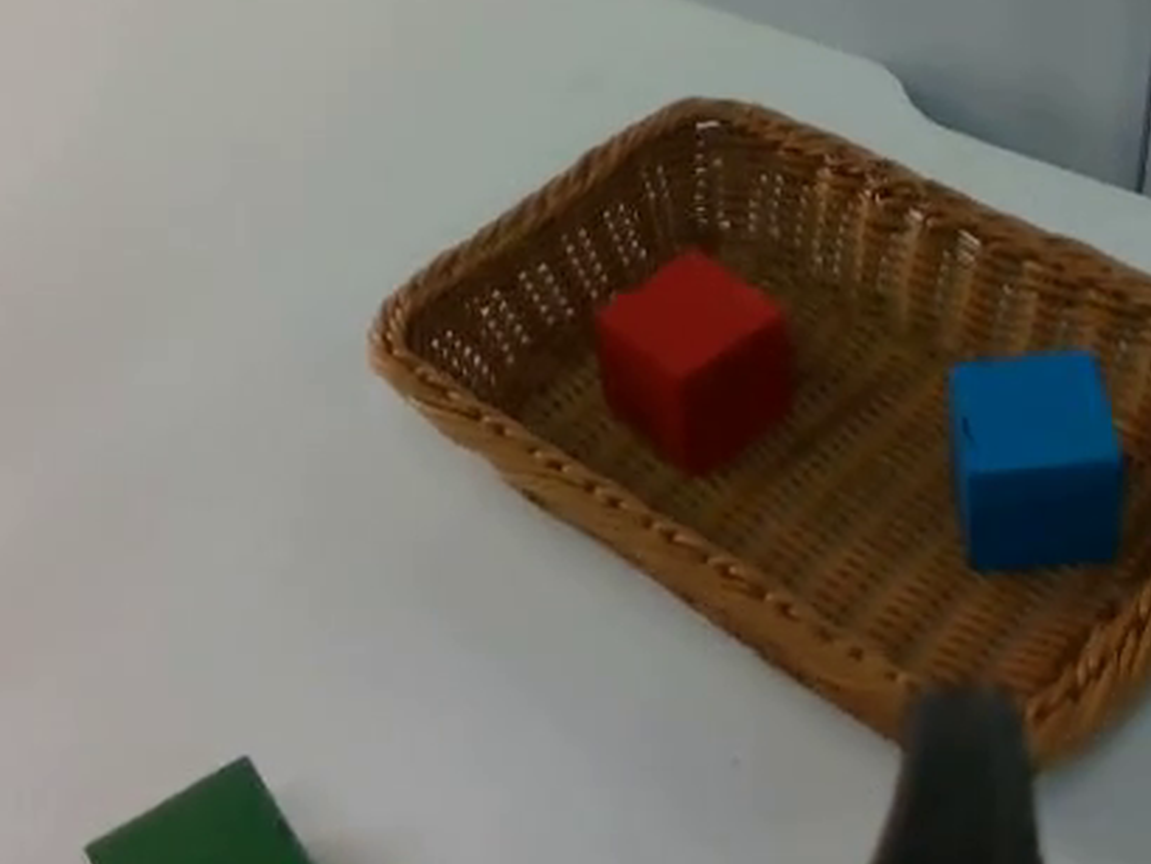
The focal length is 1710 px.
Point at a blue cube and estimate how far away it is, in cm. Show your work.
Pixel: (1037, 447)
Opposite edges: (1028, 358), (1047, 564)
Apparent size = √((1047 − 1028)² + (564 − 358)²) = 207 px
Real size ≈ 7.0 cm
Depth = focal length × real size ÷ apparent size = 1710 × 7.0 ÷ 207 = 57.8 cm
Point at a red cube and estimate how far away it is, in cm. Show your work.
Pixel: (694, 349)
Opposite edges: (621, 417), (774, 302)
Apparent size = √((774 − 621)² + (417 − 302)²) = 191 px
Real size ≈ 7.2 cm
Depth = focal length × real size ÷ apparent size = 1710 × 7.2 ÷ 191 = 64.5 cm
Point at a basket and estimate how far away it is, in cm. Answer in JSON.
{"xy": [818, 548], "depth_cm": 58.7}
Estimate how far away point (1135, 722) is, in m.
0.544
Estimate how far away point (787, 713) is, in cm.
55.1
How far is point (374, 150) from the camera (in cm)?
77.7
